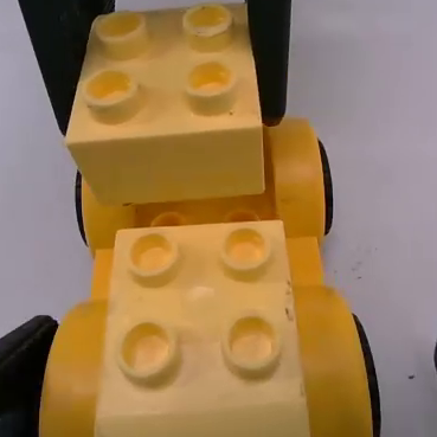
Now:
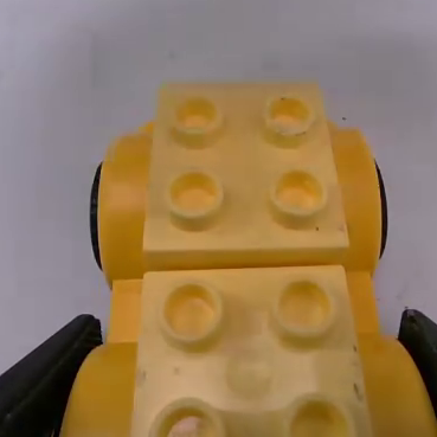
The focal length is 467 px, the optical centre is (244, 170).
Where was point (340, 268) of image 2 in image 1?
[279, 222]
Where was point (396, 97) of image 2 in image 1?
[353, 100]
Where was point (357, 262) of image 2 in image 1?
[303, 230]
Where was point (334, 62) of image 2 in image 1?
[298, 71]
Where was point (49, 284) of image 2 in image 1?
[41, 271]
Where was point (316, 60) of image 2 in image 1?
hidden
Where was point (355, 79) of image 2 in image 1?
[317, 86]
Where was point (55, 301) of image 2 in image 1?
[47, 284]
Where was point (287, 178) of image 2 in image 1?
moved
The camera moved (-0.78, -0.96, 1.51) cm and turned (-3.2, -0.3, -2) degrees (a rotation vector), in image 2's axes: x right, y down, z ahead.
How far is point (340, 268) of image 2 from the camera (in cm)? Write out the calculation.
In image 1: (279, 222)
Lens distortion: small
With the camera's turn undone = (279, 222) rotated by (3.2, 0.3, 2) degrees = (280, 197)
Shift in y = 197 - 268 = -71 px
Pixels from centre = 197 - 170 = 27 px
Depth = (focal length * move down - pixels from centre * move ahead) / shift = (467 * (-0.96) - 27 * 1.51) / (-71) = (-448.32 - 40.77) / (-71) = -489.09 / (-71) = 6.9 cm
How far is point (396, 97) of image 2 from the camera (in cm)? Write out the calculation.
In image 1: (353, 100)
Lens distortion: small
With the camera's turn undone = (353, 100) rotated by (3.2, 0.3, 2) degrees = (360, 77)
Shift in x = 360 - 396 = -36 px
Pixels from centre = 360 - 244 = 116 px
Depth = (focal length * move right - pixels from centre * move ahead) / shift = (467 * (-0.78) - 116 * 1.51) / (-36) = (-364.26 - 175.16) / (-36) = -539.42 / (-36) = 15.0 cm
